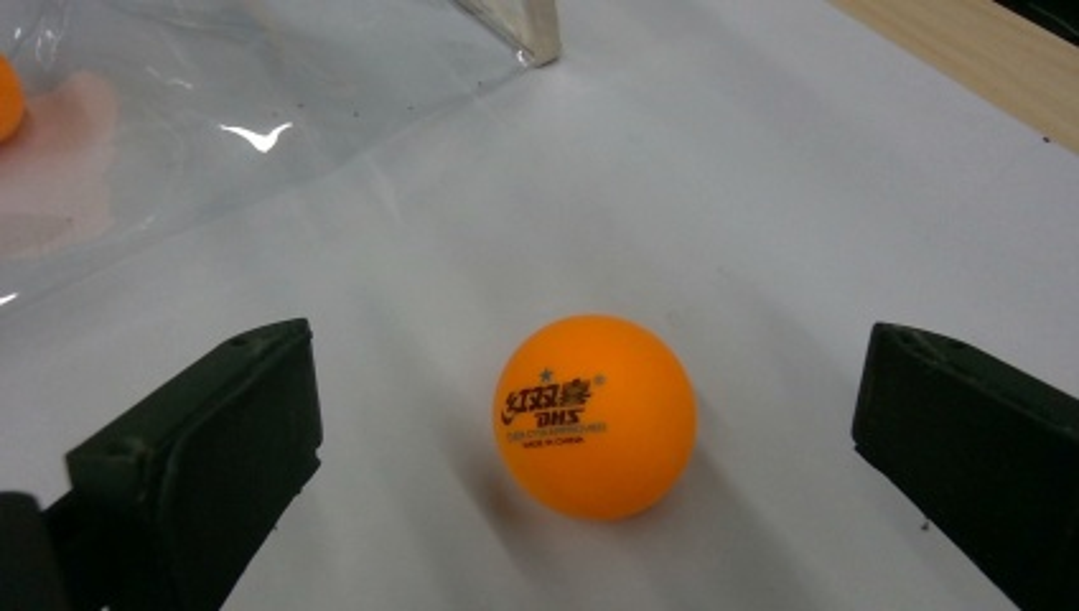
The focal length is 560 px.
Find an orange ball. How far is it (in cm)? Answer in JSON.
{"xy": [596, 416], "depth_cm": 9.2}
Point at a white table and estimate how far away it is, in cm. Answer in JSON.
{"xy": [813, 192], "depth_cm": 16.4}
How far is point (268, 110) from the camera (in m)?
0.174
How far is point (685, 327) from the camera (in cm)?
14.2
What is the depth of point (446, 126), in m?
0.173
